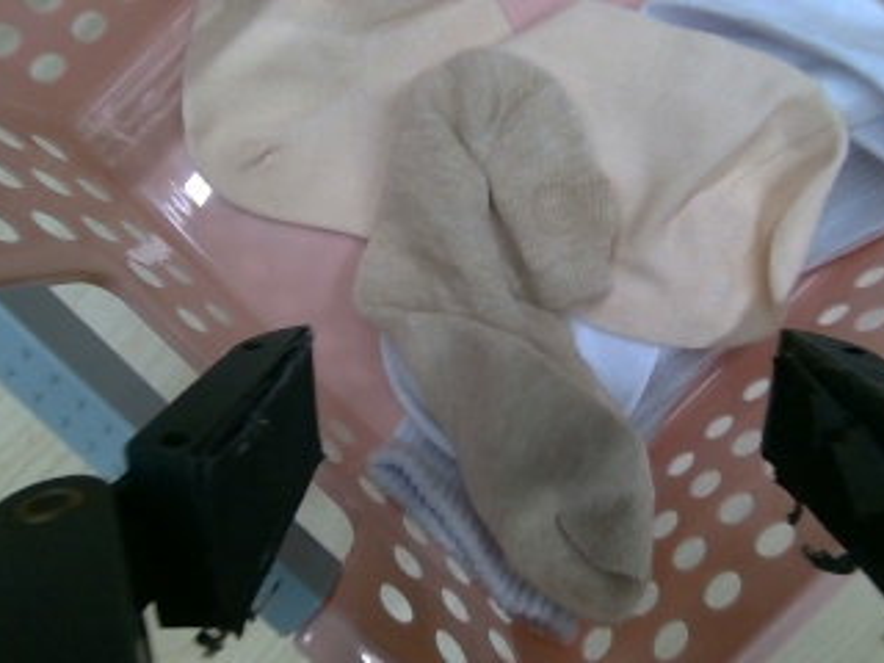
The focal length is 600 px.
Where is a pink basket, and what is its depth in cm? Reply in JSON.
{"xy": [56, 197], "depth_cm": 13.7}
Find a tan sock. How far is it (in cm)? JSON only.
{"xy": [487, 255], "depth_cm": 15.3}
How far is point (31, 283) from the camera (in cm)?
10.8
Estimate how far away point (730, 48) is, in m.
0.154
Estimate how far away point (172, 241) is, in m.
0.171
